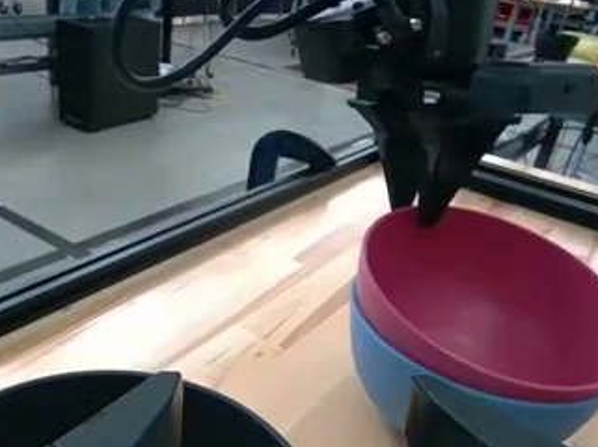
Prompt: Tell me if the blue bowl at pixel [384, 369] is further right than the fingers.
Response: yes

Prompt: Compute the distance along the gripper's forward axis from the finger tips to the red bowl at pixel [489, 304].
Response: 10.2in forward.

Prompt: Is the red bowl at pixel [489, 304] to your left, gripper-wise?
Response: no

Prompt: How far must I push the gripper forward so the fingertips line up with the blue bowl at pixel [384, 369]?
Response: About 7.3in, forward only.

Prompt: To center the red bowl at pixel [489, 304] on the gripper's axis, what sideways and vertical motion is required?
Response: Shift 5.5in right and 3.0in down.

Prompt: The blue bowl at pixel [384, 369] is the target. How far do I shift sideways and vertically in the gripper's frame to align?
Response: You'd move 2.3in right and 3.4in down.

